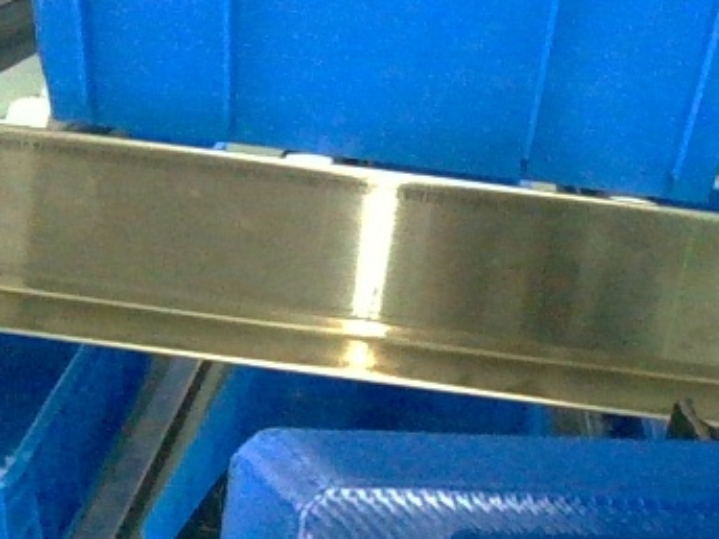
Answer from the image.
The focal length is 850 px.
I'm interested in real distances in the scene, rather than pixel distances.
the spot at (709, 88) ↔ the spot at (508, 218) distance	0.109 m
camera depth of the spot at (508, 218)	0.314 m
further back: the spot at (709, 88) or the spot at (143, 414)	the spot at (143, 414)
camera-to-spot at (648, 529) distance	0.062 m
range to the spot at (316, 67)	0.364 m
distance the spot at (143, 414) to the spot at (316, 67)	0.744 m
